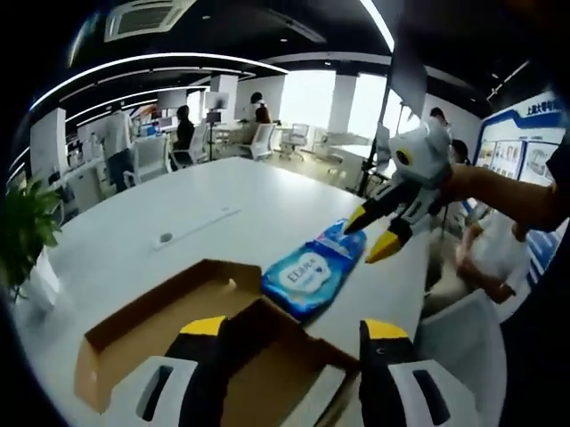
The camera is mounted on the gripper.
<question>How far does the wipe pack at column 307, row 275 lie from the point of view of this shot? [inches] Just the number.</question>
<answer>13.5</answer>
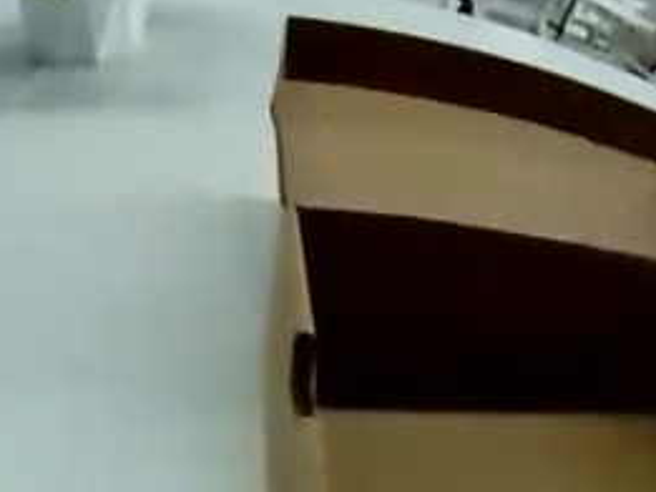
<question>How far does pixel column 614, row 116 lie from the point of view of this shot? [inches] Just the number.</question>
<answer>13.3</answer>
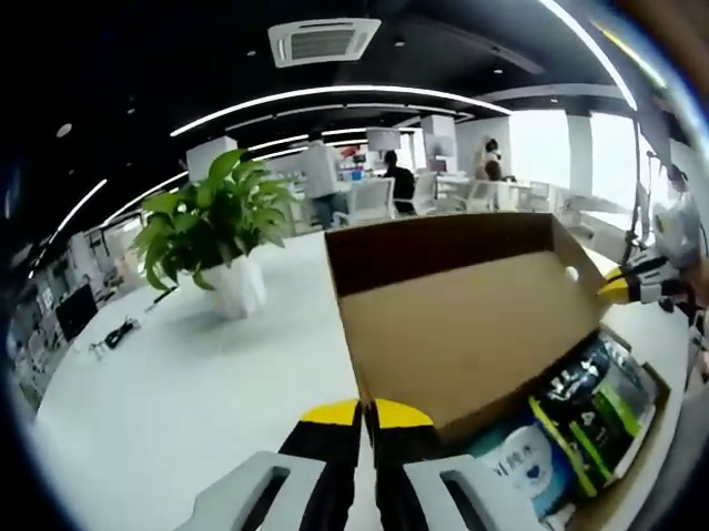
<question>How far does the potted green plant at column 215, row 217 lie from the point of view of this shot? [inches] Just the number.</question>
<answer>14.1</answer>
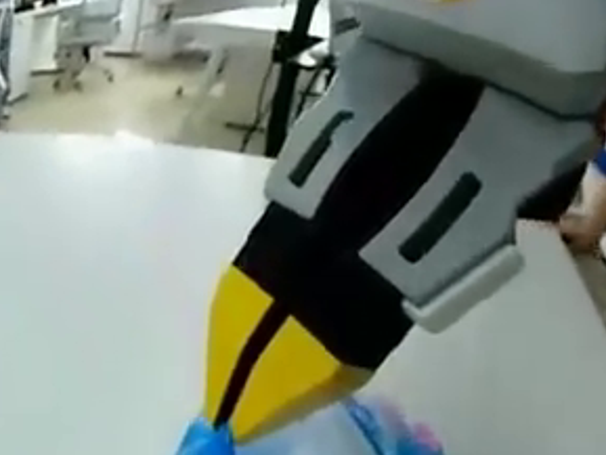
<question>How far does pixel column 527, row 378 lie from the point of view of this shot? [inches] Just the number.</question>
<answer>10.3</answer>
